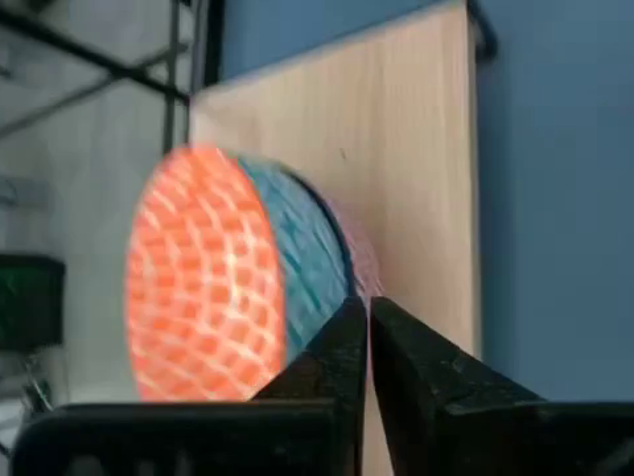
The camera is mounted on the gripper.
Which has more distance from the camera: the point at (97, 249) or the point at (485, 25)? Return JSON.
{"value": "point at (97, 249)"}
Which has more distance from the camera: the point at (12, 263) or the point at (245, 72)? Return JSON.
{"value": "point at (12, 263)"}
Which has more distance from the camera: the point at (548, 243) or the point at (128, 159)? Return JSON.
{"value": "point at (128, 159)"}
The point at (12, 263) to the point at (128, 159), how far? Measure in cm. Return JSON.
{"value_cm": 84.8}
Determine the distance from the point at (245, 72) to the point at (485, 25). Measure in cm. Return JSON.
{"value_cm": 19.5}
Looking at this photo, what's the depth of the point at (451, 126)? Measure in cm. Return JSON.
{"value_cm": 19.0}
Measure how far the point at (548, 243) and the point at (97, 249) are from each other. Measure in cm. Return JSON.
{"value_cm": 220.5}
